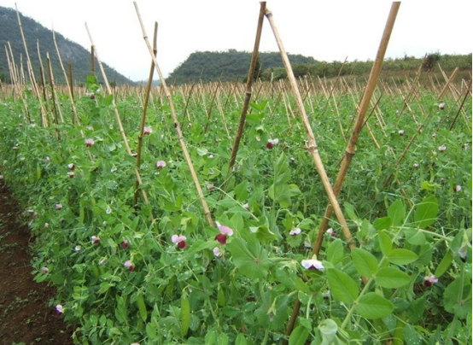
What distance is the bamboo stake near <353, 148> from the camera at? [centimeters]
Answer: approximately 219.2 cm
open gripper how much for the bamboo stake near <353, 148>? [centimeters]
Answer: approximately 2.3 cm
